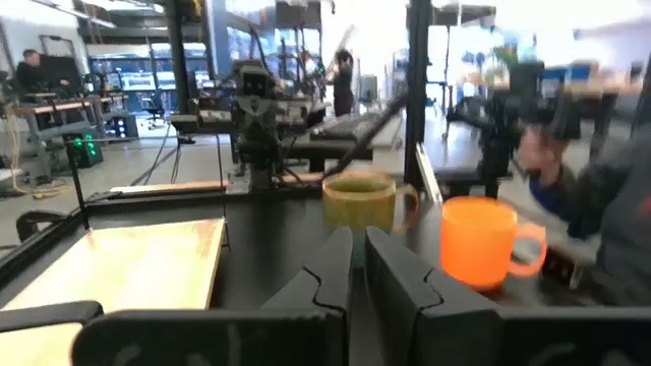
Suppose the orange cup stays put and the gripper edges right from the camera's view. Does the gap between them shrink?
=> yes
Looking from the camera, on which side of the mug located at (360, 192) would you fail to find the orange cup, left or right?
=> left
